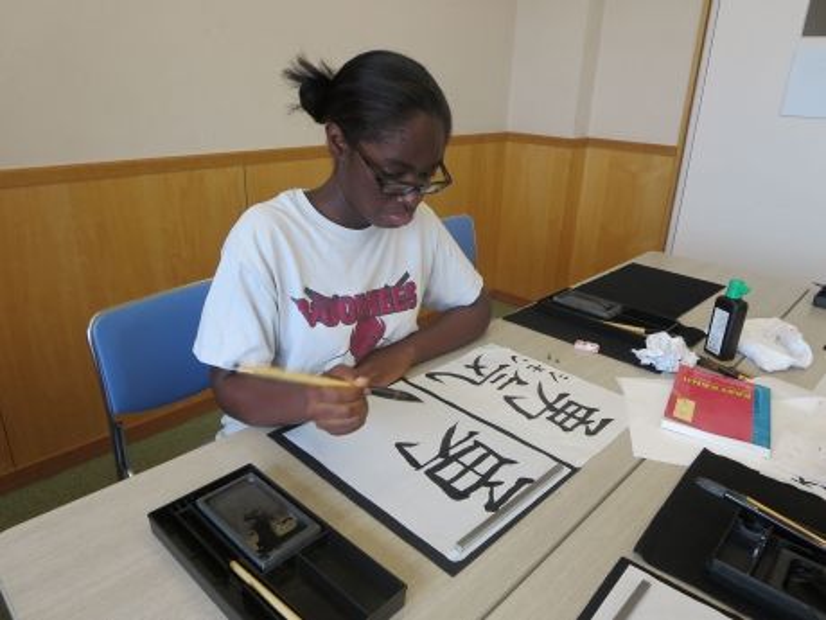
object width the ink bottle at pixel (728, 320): 2.0 inches
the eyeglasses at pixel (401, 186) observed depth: 39.3 inches
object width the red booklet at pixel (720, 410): 3.6 inches
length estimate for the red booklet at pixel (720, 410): 5.7 inches
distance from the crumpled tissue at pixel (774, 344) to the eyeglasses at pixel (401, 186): 27.4 inches
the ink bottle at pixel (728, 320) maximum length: 4.9 inches
